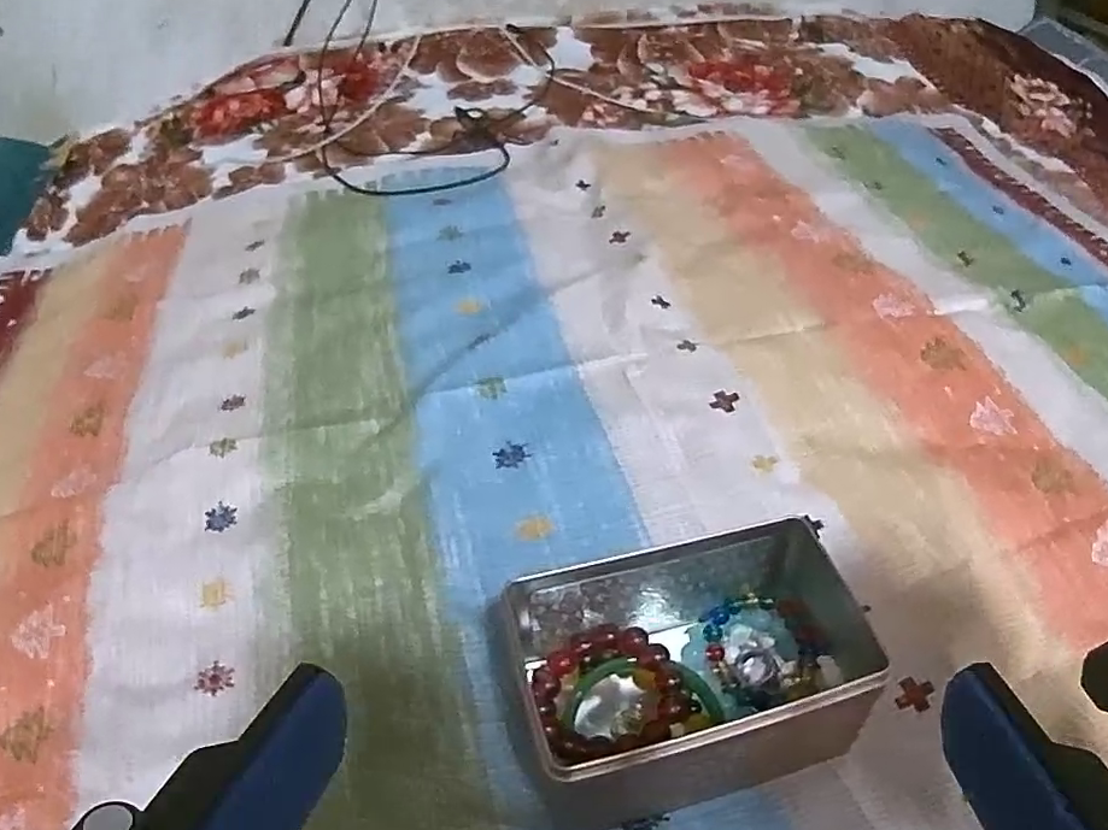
the rectangular metal tin at (715,753) aperture needed = 11.1 centimetres.
